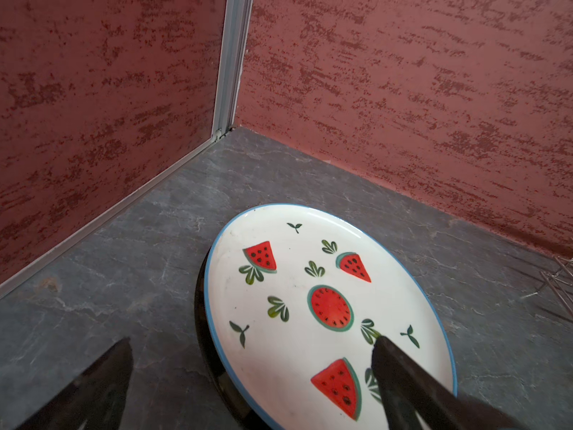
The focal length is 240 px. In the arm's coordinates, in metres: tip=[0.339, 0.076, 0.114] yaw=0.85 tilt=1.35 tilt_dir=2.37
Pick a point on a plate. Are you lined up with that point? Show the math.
Plate: pixel (308, 290)
Going straight down, the gripper lands at: (215, 424)
Offset right in the image ≈ 0.069 m
Offset up in the image ≈ 0.083 m
Image right, in the arm's axes = (cos(yaw), sin(yaw)) = (cos(0.85), sin(0.85)) = (0.660, 0.751)
Image up, in the arm's axes = (-sin(yaw), cos(yaw)) = (-0.751, 0.660)
Move = offset right × image right + offset up × image up = 0.069 × (0.660, 0.751) + 0.083 × (-0.751, 0.660) = (-0.017, 0.107) m
New position = tip + move = (0.339, 0.076) + (-0.017, 0.107) = (0.322, 0.183) m
Length of the move = √((-0.017)² + 0.107²) = 0.108 m
Lined up (within 0.02 m)? 0.108 ≥ 0.02, so no
